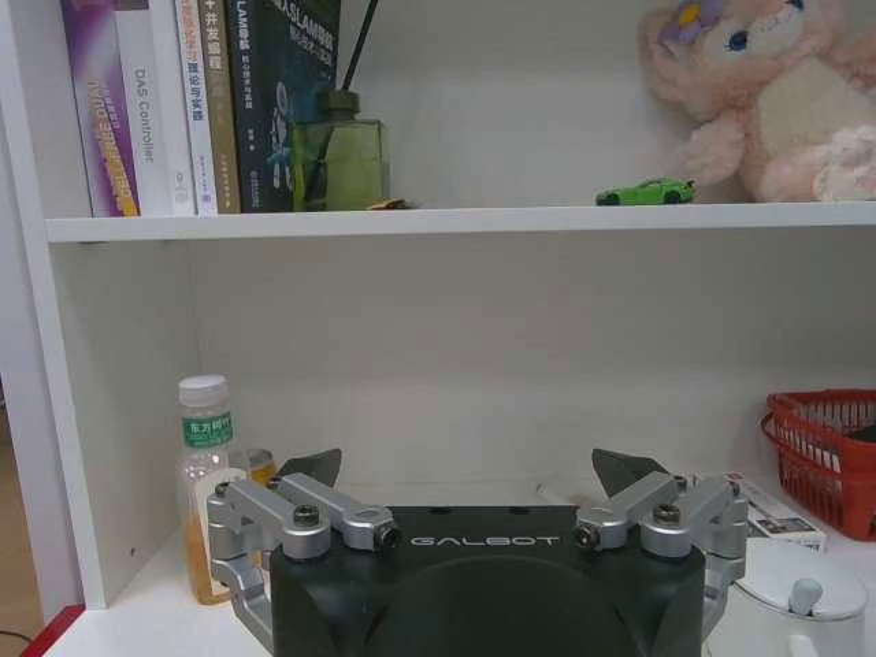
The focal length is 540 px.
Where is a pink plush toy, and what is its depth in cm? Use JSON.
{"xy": [761, 69], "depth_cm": 53.4}
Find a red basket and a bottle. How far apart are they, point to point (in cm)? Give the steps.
Red basket: pixel (826, 468), depth ≈ 56.5 cm
Bottle: pixel (338, 151), depth ≈ 51.5 cm
Difference in the image plane ≈ 59.7 cm
Depth difference = 56.5 − 51.5 = 5.0 cm
Total distance = √(difference in the image plane² + depth difference²) = √(59.7² + 5.0²) = 59.9 cm
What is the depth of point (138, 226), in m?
0.420
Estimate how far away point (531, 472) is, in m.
0.714
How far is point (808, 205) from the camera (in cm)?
41.7
